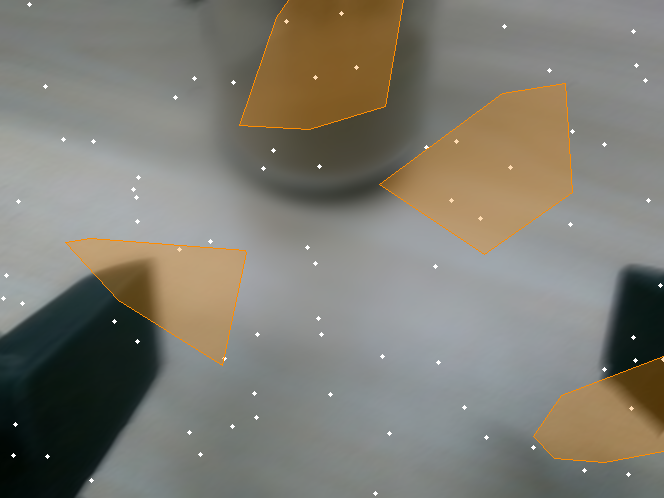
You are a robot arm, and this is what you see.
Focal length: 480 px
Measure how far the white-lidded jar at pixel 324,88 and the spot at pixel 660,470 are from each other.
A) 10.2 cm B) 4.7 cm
A) 10.2 cm
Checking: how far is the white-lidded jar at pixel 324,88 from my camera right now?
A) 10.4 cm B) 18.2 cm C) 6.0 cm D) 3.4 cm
A) 10.4 cm
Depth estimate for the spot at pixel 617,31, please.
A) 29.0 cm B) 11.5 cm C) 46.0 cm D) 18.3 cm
D) 18.3 cm
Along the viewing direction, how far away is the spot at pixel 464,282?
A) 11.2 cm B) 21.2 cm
A) 11.2 cm
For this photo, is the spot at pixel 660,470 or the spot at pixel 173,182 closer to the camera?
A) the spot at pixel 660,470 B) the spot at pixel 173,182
A) the spot at pixel 660,470
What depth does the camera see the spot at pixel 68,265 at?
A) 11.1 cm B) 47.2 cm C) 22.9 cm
A) 11.1 cm
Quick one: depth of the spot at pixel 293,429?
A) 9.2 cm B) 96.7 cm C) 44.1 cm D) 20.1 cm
A) 9.2 cm
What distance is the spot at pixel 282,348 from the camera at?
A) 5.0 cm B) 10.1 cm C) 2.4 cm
B) 10.1 cm
